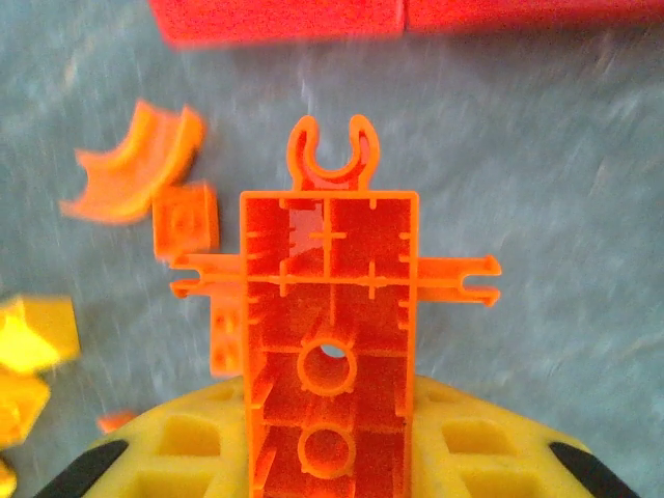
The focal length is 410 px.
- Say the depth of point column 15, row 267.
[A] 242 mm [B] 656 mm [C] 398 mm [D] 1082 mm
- A
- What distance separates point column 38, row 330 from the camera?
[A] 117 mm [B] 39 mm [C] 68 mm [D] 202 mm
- D
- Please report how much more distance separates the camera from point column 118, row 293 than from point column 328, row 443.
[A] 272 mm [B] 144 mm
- B
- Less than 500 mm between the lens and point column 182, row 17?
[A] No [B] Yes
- B
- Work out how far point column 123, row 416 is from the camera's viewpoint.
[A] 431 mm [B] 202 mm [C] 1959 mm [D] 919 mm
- B
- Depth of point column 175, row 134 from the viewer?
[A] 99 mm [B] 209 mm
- B
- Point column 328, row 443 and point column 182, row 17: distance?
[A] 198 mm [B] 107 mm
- A
